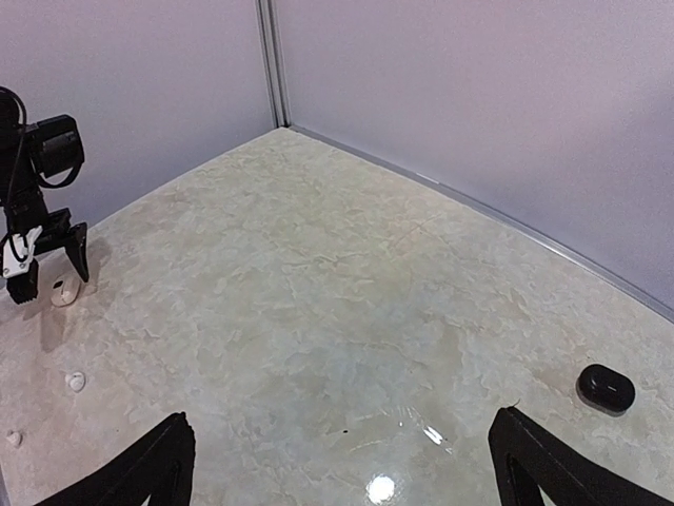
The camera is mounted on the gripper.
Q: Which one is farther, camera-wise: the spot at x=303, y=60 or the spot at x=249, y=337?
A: Comparing the spot at x=249, y=337 and the spot at x=303, y=60, the more distant object is the spot at x=303, y=60.
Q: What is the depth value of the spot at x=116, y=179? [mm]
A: From where the picture was taken, the spot at x=116, y=179 is about 583 millimeters away.
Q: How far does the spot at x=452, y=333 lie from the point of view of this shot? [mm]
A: Looking through the camera, the spot at x=452, y=333 is about 351 millimeters away.
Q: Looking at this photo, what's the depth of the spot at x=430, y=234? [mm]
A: Seen from the camera, the spot at x=430, y=234 lies at a depth of 464 millimeters.
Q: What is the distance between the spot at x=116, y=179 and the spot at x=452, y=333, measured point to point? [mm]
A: Taking depth into account, the spot at x=116, y=179 and the spot at x=452, y=333 are 626 millimeters apart.
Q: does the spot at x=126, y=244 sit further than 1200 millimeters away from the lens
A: no
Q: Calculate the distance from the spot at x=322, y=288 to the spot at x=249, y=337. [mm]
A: Measured in 3D, the distance from the spot at x=322, y=288 to the spot at x=249, y=337 is 101 millimeters.
